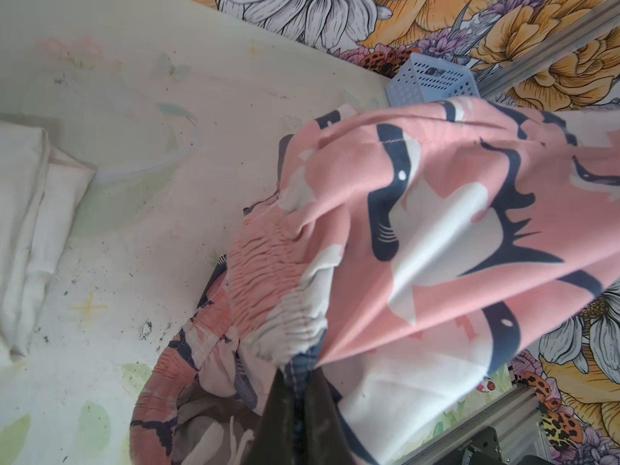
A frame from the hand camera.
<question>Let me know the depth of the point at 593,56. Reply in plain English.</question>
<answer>About 57.7 cm.</answer>
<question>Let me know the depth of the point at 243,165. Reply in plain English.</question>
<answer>About 38.8 cm.</answer>
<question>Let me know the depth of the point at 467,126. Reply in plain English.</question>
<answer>About 14.6 cm.</answer>
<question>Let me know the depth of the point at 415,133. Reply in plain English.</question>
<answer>About 13.0 cm.</answer>
